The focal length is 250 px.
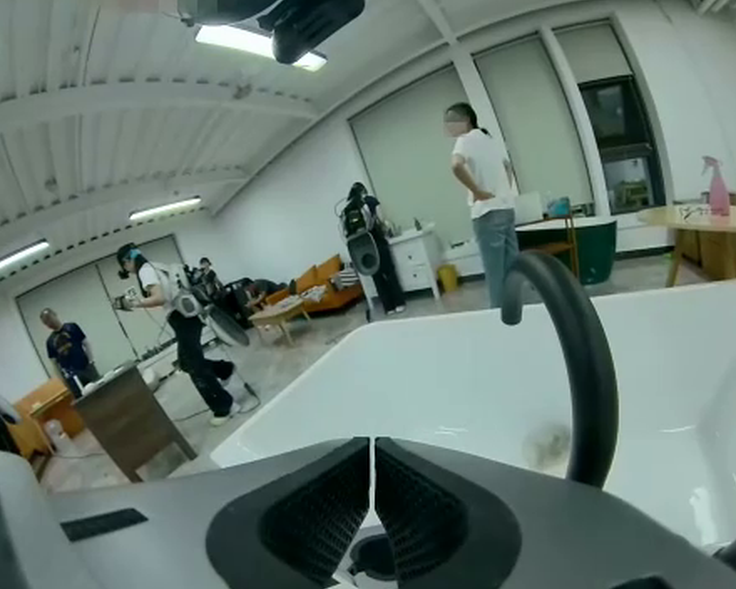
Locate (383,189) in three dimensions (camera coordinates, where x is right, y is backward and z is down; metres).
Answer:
(0.196, -3.135, -1.344)

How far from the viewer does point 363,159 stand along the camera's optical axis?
3106 millimetres

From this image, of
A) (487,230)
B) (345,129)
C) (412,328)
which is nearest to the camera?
(412,328)

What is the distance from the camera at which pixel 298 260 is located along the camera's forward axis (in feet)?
13.628

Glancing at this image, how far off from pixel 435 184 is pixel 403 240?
2.777 ft

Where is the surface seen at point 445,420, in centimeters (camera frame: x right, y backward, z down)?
(28.5, -83.6, 46.3)

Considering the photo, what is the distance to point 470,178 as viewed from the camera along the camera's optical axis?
1344 mm

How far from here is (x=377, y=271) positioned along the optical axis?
2.637m

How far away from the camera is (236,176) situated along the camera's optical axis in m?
3.695

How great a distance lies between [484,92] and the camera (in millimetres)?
2128

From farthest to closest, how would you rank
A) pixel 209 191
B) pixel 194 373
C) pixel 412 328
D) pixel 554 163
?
pixel 209 191 → pixel 554 163 → pixel 194 373 → pixel 412 328

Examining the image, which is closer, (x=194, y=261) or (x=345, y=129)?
(x=345, y=129)

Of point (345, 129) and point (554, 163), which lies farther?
point (345, 129)

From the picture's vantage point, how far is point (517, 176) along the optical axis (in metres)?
2.348

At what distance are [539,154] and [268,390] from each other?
11.407 feet

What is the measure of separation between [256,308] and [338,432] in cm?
414.9

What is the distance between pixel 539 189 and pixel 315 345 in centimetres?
291.1

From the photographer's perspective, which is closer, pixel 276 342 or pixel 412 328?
pixel 412 328

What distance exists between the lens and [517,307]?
0.760 ft

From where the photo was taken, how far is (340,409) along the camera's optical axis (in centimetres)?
77.9

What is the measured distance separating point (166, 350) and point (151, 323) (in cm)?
58.8

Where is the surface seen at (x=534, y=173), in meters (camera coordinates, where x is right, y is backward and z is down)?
(1.729, -2.245, -1.308)

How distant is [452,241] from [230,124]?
3051 mm
